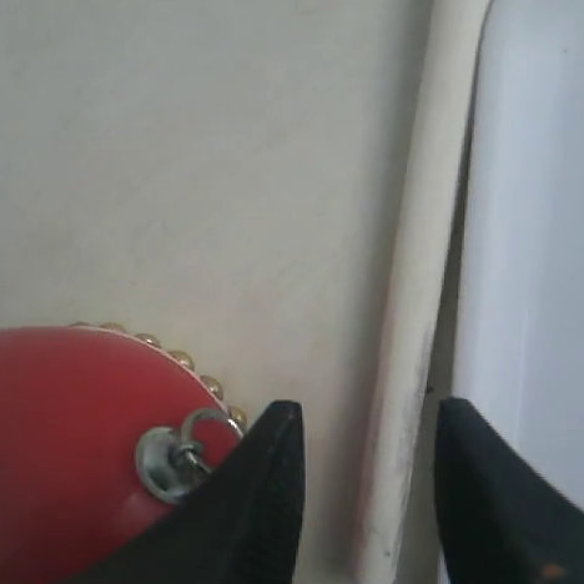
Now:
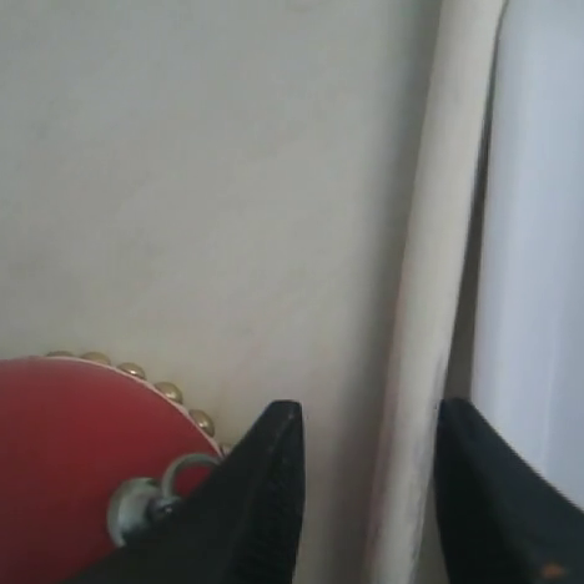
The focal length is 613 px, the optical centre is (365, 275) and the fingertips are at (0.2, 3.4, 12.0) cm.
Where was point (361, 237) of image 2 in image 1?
[356, 223]
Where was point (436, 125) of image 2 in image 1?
[425, 122]
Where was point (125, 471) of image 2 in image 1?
[147, 423]
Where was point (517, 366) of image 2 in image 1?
[493, 349]
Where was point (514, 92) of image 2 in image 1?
[494, 93]
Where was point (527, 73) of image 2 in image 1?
[506, 75]
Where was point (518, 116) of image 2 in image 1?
[497, 115]
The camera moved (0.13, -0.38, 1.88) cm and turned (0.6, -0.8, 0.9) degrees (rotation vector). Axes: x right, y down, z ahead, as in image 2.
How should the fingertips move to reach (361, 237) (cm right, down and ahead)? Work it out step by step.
In image 1: (356, 223)
Lens distortion: small
Corrected for the turn = (356, 223) rotated by (-0.6, 0.8, -0.9) degrees = (364, 230)
Parallax in y = 230 - 237 = -7 px, too small to triangulate
Estimated depth: about 15.4 cm
Right of the camera = (x - centre x) * depth / focal length = (361 - 365) * 15.4 / 613 = -0.1 cm
Down from the camera = (y - centre y) * depth / focal length = (237 - 275) * 15.4 / 613 = -1.0 cm
From the fingertips = (right, down, depth) - fingertips = (-0.1, -1.0, 15.4) - (0.2, 3.4, 12.0) = (-0.3, -4.4, 3.4) cm
Between the fingers? no
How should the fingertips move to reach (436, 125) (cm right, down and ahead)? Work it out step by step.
In image 1: (425, 122)
Lens distortion: small
Corrected for the turn = (425, 122) rotated by (-0.6, 0.8, -0.9) degrees = (431, 128)
Parallax in x = 431 - 436 = -5 px, too small to triangulate
Estimated depth: about 13.6 cm
Right of the camera = (x - centre x) * depth / focal length = (436 - 365) * 13.6 / 613 = 1.6 cm
Down from the camera = (y - centre y) * depth / focal length = (125 - 275) * 13.6 / 613 = -3.3 cm
From the fingertips = (right, down, depth) - fingertips = (1.6, -3.3, 13.6) - (0.2, 3.4, 12.0) = (1.4, -6.7, 1.6) cm
Between the fingers? no
